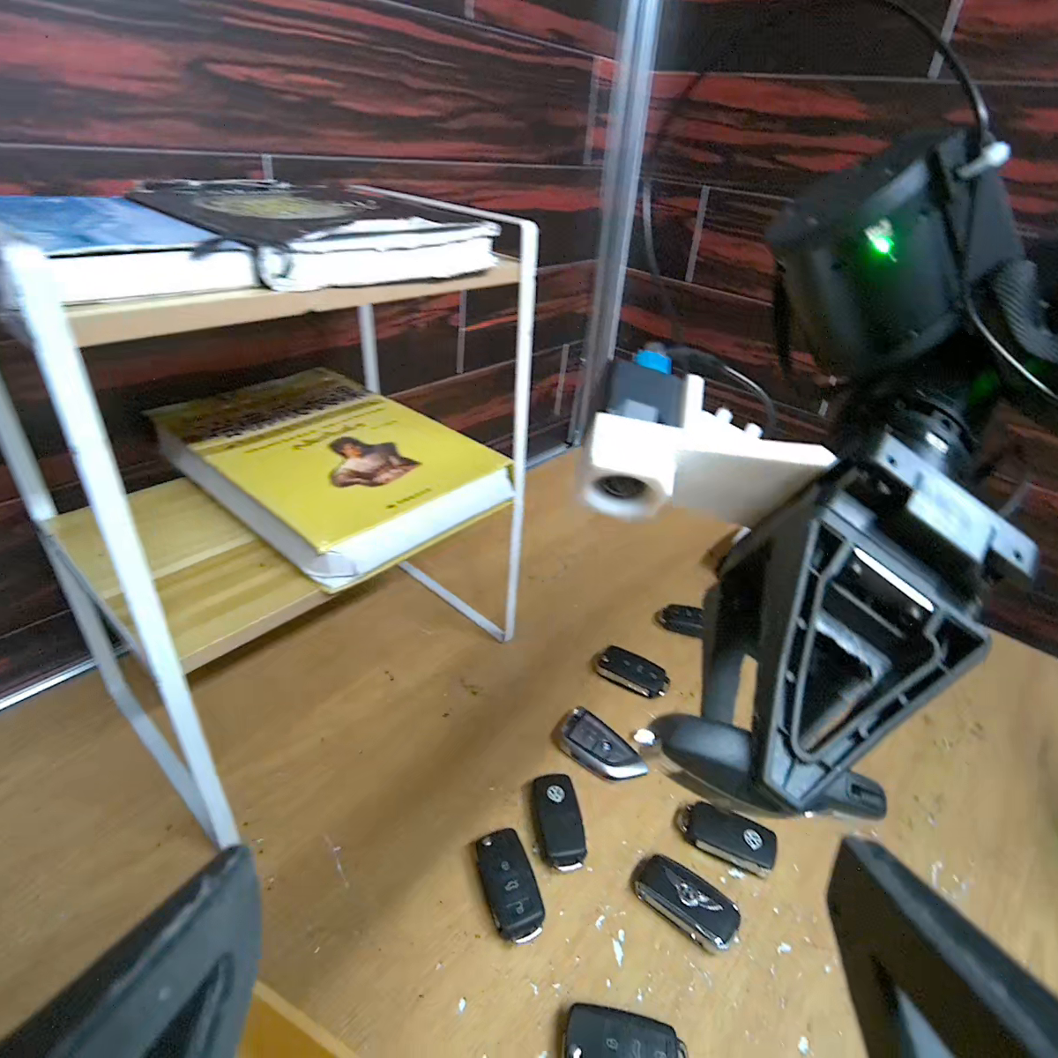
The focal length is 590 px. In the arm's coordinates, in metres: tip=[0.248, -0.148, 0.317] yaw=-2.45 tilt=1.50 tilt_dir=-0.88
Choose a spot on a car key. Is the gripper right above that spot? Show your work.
Car key: at (502, 865)
Where the gripper would land: below the picture
Error right in the picture ≈ -0.006 m
Error up in the picture ≈ 0.182 m
Picture right, in the arm's axes = (cos(yaw), sin(yaw)) = (cos(-2.45), sin(-2.45)) = (-0.770, -0.638)
Picture up, in the arm's axes = (-sin(yaw), cos(yaw)) = (0.638, -0.770)
Move = error right * picture right + error up * picture up = -0.006 * (-0.770, -0.638) + 0.182 * (0.638, -0.770) = (0.121, -0.136) m
Goal = tip + move = (0.248, -0.148) + (0.121, -0.136) = (0.369, -0.284) m
Length of the move = sqrt(0.121^2 + (-0.136)^2) = 0.182 m
Lined up (within 0.02 m)? 0.182 >= 0.02, so no
